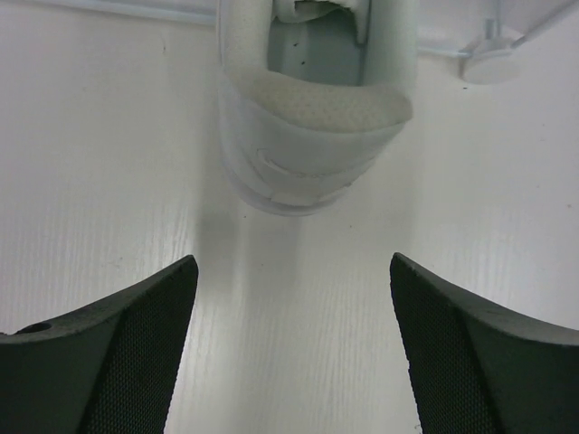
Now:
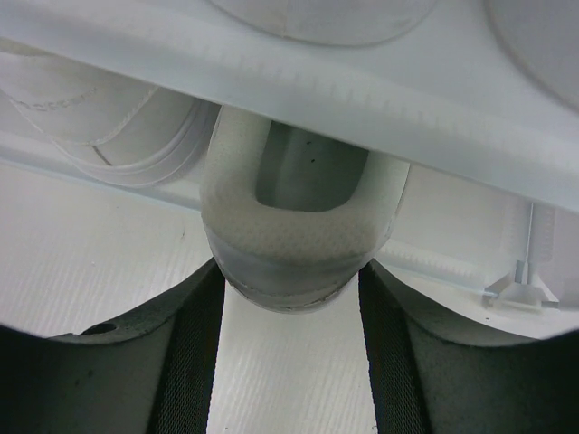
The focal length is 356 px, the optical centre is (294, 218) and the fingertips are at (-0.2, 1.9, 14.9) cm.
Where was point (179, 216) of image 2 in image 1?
[156, 31]
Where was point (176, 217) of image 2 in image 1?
[154, 32]
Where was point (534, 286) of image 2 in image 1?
[503, 37]
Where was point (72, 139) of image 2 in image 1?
out of view
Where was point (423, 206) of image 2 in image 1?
out of view
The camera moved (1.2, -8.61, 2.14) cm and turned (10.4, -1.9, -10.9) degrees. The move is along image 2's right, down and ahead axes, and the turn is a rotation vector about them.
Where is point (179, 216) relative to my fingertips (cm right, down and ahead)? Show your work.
Same point in image 1: (156, 31)
Lens distortion: small
With the camera's turn undone = (156, 31) rotated by (-10.4, 1.9, 10.9) degrees = (208, 89)
Disparity in y = 89 - 216 = -127 px
Pixels from centre = 89 - 218 = -129 px
Depth = (focal length * move down - pixels from centre * move ahead) / disparity = (356 * (-8.61) - (-129) * 2.14) / (-127) = (-3065.16 - (-276.06)) / (-127) = -2789.1 / (-127) = 22.0 cm
Right of the camera = (x - centre x) * depth / focal length = (179 - 294) * 22.0 / 356 = -7.1 cm
Down from the camera = (y - centre y) * depth / focal length = (216 - 218) * 22.0 / 356 = -0.1 cm
Offset = (right, down, depth) - fingertips = (-7.1, -0.1, 22.0) - (-0.2, 1.9, 14.9) = (-6.9, -2.0, 7.1) cm
Between the fingers? no
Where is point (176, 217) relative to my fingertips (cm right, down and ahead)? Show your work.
Same point in image 1: (154, 32)
Lens distortion: small
With the camera's turn undone = (154, 32) rotated by (-10.4, 1.9, 10.9) degrees = (206, 90)
Disparity in y = 90 - 217 = -127 px
Pixels from centre = 90 - 218 = -128 px
Depth = (focal length * move down - pixels from centre * move ahead) / disparity = (356 * (-8.61) - (-128) * 2.14) / (-127) = (-3065.16 - (-273.92)) / (-127) = -2791.24 / (-127) = 22.0 cm
Right of the camera = (x - centre x) * depth / focal length = (176 - 294) * 22.0 / 356 = -7.3 cm
Down from the camera = (y - centre y) * depth / focal length = (217 - 218) * 22.0 / 356 = -0.1 cm
Offset = (right, down, depth) - fingertips = (-7.3, -0.1, 22.0) - (-0.2, 1.9, 14.9) = (-7.1, -2.0, 7.1) cm
Between the fingers? no
